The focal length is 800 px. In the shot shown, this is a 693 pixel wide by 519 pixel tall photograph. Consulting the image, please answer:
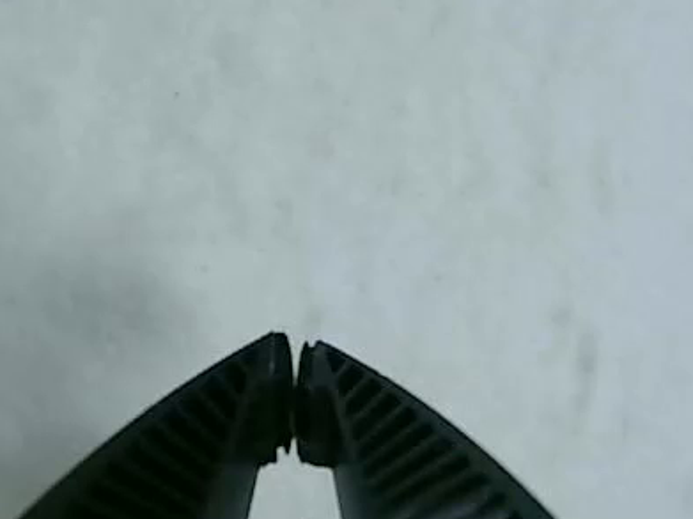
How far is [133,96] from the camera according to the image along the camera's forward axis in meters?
0.161

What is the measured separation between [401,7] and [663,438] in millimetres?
125

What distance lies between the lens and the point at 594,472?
0.196 m

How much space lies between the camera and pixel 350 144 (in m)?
0.180

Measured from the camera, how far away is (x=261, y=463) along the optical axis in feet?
0.390

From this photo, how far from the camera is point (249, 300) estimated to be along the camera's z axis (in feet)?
0.541

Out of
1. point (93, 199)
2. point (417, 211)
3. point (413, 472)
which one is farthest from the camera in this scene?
point (417, 211)

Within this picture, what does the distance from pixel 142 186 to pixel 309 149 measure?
0.123 feet

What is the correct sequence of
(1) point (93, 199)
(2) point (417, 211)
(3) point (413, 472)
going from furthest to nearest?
(2) point (417, 211) > (1) point (93, 199) > (3) point (413, 472)

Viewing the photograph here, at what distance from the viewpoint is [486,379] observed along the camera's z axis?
186 mm

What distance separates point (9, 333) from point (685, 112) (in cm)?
18.1

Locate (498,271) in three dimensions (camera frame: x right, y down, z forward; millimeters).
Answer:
(36, 3, 192)

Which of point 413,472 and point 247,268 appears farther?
point 247,268

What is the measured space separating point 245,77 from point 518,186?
7.2 centimetres

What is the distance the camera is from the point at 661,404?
0.207 metres

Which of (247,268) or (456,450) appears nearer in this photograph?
(456,450)

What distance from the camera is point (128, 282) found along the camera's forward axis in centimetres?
15.5

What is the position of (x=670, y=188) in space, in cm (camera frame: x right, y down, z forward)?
(8.7, -1.9, 21.8)

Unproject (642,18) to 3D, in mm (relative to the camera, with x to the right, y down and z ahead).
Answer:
(80, -66, 222)

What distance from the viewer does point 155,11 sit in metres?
0.165

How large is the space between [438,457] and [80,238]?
8.5 centimetres

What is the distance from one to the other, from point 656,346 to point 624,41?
0.267 ft
